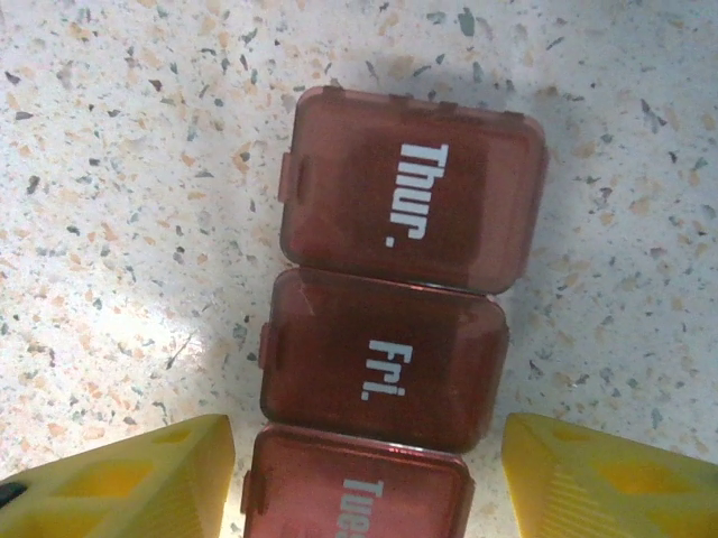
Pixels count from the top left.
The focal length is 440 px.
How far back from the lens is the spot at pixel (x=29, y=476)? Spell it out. Six centimetres.
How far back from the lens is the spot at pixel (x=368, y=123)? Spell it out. Seven centimetres.
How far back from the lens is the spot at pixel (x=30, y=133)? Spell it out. Nine centimetres.
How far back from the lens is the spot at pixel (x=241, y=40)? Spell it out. Nine centimetres.
